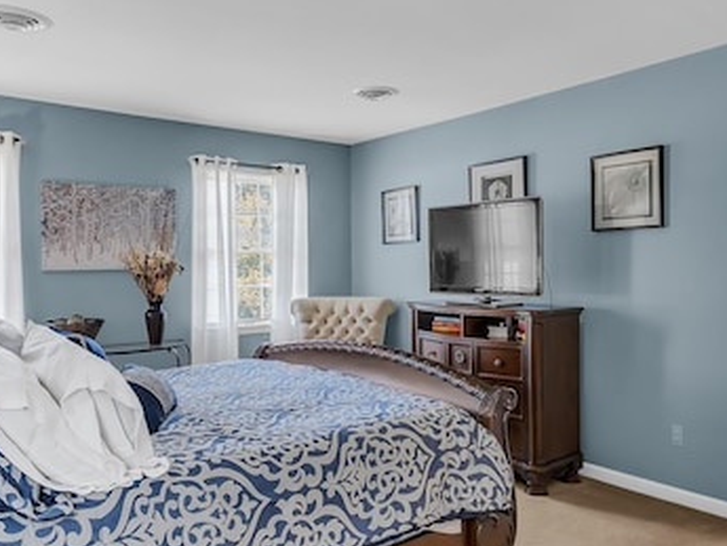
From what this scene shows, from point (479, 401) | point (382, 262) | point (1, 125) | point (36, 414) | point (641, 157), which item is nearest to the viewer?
point (36, 414)

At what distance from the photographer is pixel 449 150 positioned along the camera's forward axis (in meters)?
5.23

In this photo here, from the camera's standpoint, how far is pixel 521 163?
180 inches

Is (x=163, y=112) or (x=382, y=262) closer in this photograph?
(x=163, y=112)

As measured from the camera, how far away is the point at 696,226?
357 centimetres

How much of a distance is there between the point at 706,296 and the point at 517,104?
6.24 ft

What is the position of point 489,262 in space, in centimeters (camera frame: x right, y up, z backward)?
(84, 7, -438)

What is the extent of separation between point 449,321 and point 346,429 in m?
2.35

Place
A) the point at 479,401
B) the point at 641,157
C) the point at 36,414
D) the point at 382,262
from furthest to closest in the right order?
the point at 382,262 > the point at 641,157 > the point at 479,401 > the point at 36,414

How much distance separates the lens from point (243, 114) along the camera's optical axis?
5094 millimetres

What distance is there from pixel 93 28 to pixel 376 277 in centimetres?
330

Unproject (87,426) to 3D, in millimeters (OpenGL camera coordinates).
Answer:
(-758, -425, -1904)

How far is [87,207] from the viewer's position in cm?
486

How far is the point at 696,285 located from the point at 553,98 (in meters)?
1.59

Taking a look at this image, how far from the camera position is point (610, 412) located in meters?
4.04

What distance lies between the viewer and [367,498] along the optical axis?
88.8 inches

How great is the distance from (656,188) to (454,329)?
5.16 ft

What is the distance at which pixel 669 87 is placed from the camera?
3699 mm

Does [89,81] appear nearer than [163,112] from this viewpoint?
Yes

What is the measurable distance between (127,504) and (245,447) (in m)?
0.40

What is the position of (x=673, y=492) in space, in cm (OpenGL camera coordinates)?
(177, -125, -370)

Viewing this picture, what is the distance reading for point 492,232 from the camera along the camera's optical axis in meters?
4.35
